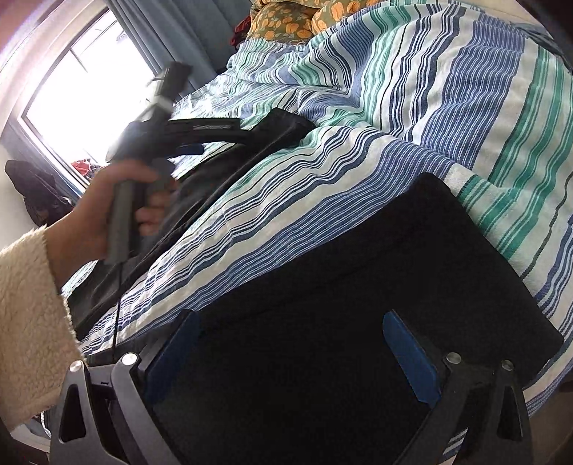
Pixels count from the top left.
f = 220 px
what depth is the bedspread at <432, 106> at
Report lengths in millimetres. 141
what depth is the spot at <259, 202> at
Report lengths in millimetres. 209
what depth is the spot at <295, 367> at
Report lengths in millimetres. 110
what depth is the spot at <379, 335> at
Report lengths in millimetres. 102
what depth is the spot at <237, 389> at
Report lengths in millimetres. 112
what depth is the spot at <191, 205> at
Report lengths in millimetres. 287
